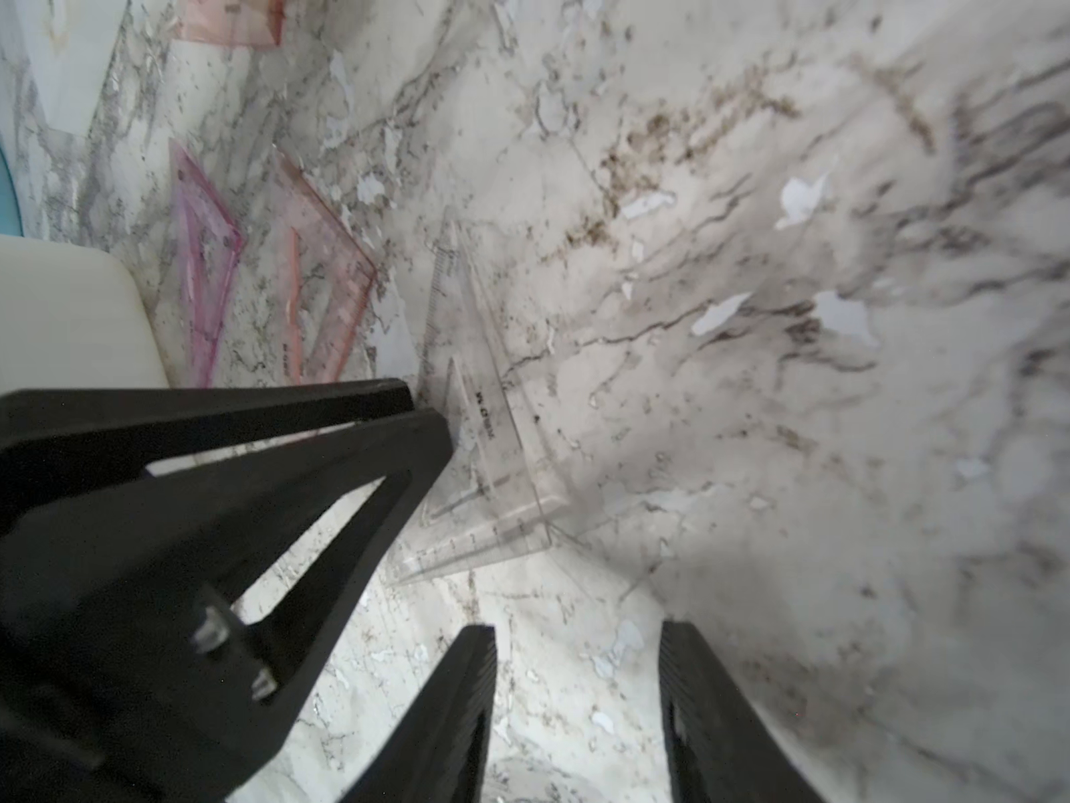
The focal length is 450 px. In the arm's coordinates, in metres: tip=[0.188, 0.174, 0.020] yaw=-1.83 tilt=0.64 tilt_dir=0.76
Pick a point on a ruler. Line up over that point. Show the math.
Ruler: pixel (479, 511)
Spot straight below the gripper: (607, 611)
Gap right in the image ≈ -0.041 m
Gap up in the image ≈ 0.015 m
Image right, in the arm's axes = (cos(yaw), sin(yaw)) = (cos(-1.83), sin(-1.83)) = (-0.256, -0.967)
Image up, in the arm's axes = (-sin(yaw), cos(yaw)) = (0.967, -0.256)
Move = gap right × image right + gap up × image up = -0.041 × (-0.256, -0.967) + 0.015 × (0.967, -0.256) = (0.025, 0.036) m
Target = tip + move = (0.188, 0.174) + (0.025, 0.036) = (0.213, 0.210) m
Length of the move = √(0.025² + 0.036²) = 0.044 m
Lined up before the move (within 0.02 m)? 0.044 ≥ 0.02, so no
